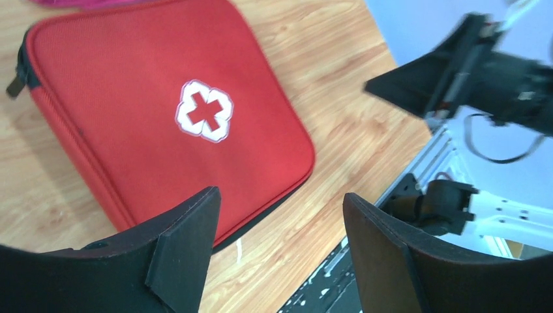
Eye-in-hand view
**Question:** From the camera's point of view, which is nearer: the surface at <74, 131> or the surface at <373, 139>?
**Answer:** the surface at <74, 131>

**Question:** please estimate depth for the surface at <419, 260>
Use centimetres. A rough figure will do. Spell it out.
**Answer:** seven centimetres

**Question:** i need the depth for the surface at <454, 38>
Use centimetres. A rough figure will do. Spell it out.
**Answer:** twenty-six centimetres

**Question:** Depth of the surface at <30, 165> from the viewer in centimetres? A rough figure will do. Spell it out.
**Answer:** twenty-nine centimetres

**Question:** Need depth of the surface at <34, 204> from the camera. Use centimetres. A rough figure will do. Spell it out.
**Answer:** twenty-nine centimetres

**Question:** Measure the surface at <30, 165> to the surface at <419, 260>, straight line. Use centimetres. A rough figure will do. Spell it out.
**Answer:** thirty-seven centimetres

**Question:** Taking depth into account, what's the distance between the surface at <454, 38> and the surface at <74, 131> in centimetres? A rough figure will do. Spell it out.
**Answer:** thirty-five centimetres

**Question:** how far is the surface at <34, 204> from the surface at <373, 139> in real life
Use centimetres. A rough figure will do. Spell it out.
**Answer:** fifty-four centimetres

